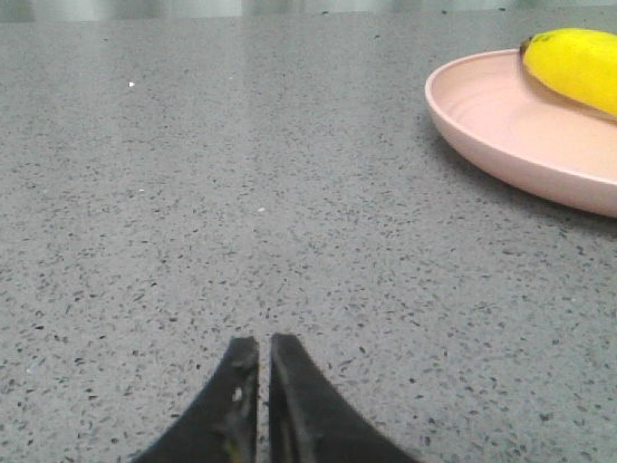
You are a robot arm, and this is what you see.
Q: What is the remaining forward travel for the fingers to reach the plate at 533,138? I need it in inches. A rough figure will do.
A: Roughly 8 in.
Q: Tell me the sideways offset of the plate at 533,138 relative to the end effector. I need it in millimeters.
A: That's 155 mm to the right.
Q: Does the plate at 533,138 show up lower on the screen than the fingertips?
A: No.
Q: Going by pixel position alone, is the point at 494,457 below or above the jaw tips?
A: The point at 494,457 appears below the jaw tips in the photo.
